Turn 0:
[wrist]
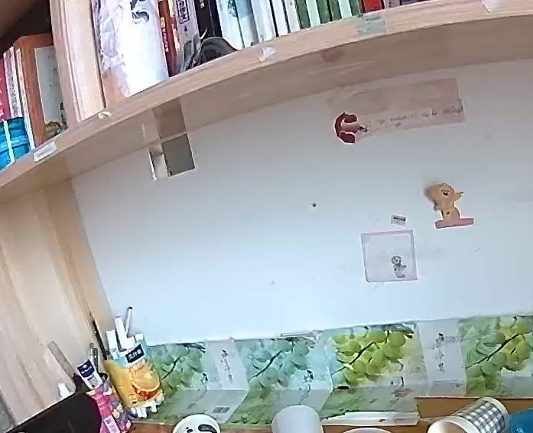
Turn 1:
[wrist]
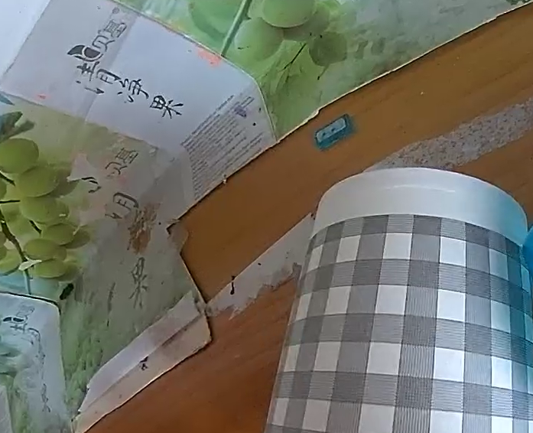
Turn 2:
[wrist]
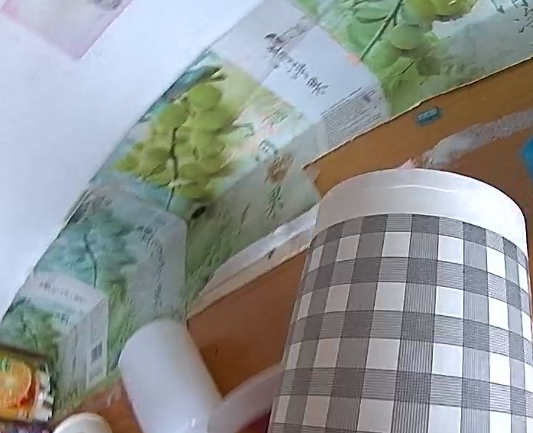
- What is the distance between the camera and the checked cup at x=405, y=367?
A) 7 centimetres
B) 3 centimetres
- A)
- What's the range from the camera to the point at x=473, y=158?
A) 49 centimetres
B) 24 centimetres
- B)
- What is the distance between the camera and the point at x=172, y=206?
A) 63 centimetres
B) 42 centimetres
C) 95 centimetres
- B)
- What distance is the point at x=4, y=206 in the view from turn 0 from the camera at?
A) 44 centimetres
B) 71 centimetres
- B)
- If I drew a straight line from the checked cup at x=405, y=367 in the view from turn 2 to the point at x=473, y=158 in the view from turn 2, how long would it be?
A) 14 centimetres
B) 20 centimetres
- B)
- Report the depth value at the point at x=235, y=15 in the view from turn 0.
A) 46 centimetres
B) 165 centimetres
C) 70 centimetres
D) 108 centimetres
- A)
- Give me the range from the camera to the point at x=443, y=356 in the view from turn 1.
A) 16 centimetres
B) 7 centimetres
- B)
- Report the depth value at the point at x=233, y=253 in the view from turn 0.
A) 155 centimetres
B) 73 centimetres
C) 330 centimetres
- B)
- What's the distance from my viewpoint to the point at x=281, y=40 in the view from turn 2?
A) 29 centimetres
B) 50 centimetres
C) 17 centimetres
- A)
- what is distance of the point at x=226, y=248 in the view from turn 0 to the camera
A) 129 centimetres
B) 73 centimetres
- B)
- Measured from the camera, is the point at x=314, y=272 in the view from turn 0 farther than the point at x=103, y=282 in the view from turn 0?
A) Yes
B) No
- B)
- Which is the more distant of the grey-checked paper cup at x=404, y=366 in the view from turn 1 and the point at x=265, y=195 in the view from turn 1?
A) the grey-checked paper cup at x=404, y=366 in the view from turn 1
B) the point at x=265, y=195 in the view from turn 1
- B)
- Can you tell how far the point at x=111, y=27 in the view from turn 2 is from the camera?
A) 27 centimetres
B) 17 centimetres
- A)
